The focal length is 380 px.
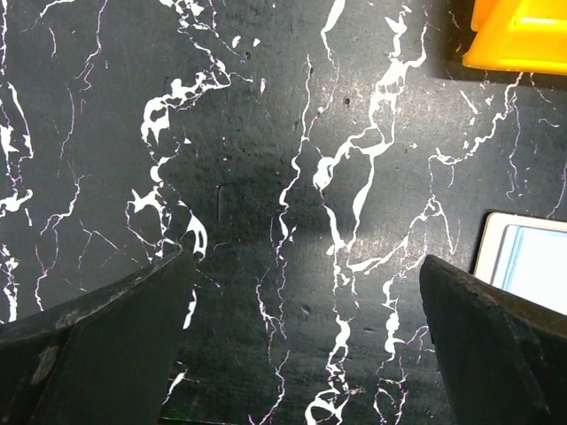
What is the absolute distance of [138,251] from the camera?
9.89 inches

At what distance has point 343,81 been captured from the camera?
225 millimetres

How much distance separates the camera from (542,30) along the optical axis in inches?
6.73

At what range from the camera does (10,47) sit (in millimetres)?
232

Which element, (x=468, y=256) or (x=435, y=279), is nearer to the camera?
(x=435, y=279)

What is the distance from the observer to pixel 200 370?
265mm

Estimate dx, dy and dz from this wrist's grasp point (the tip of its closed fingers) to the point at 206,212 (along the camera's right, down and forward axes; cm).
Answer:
(-5.6, -1.9, 9.5)

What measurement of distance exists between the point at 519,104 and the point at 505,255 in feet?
0.308

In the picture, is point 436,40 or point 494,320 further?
point 436,40

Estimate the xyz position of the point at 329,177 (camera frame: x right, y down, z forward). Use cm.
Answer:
(2.9, -2.2, 23.6)

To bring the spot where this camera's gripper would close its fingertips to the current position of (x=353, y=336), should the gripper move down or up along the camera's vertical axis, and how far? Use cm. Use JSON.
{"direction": "down", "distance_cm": 6.4}

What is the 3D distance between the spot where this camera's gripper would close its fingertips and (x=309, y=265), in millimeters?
99

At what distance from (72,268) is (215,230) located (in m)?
0.098

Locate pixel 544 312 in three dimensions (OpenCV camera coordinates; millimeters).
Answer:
(61, 23, 84)

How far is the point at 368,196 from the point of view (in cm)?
23.7

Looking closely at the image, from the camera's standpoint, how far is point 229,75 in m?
0.228

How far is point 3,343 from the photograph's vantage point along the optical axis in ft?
0.210

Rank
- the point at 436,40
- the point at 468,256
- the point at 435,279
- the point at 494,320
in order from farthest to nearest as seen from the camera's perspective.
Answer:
the point at 468,256
the point at 436,40
the point at 435,279
the point at 494,320

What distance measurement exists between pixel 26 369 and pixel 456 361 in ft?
0.340

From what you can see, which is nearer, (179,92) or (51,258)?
(179,92)

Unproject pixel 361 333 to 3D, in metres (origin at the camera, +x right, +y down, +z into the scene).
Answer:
(0.053, 0.081, 0.254)

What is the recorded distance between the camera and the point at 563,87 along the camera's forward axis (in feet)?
0.716

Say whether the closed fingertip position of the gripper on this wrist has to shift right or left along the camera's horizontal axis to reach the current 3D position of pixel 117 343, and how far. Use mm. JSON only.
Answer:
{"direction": "left", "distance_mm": 48}

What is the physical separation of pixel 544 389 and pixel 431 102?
0.191 m

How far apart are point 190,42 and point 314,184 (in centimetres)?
11.0

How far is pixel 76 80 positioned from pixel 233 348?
193mm

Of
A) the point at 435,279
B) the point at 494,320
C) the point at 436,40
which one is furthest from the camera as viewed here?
the point at 436,40
